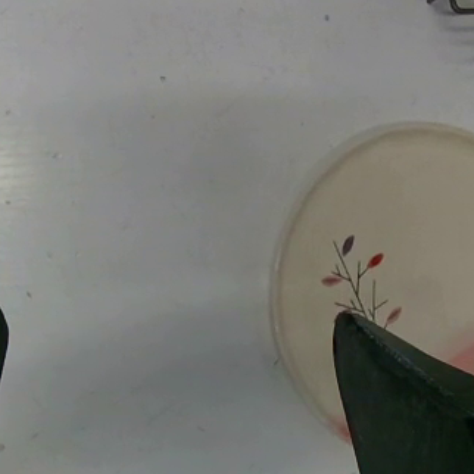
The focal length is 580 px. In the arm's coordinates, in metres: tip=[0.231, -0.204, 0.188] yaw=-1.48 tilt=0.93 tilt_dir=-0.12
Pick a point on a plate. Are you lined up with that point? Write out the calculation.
Plate: at (423, 231)
Where the gripper would land if lowered vertically: (96, 292)
Error right in the image ≈ 0.206 m
Error up in the image ≈ 0.039 m
Image right, in the arm's axes = (cos(yaw), sin(yaw)) = (cos(-1.48), sin(-1.48)) = (0.091, -0.996)
Image up, in the arm's axes = (-sin(yaw), cos(yaw)) = (0.996, 0.091)
Move = error right × image right + error up × image up = 0.206 × (0.091, -0.996) + 0.039 × (0.996, 0.091) = (0.058, -0.202) m
New position = tip + move = (0.231, -0.204) + (0.058, -0.202) = (0.289, -0.406) m
Distance to move = √(0.058² + (-0.202)²) = 0.210 m
Lined up (within 0.02 m)? 0.210 ≥ 0.02, so no
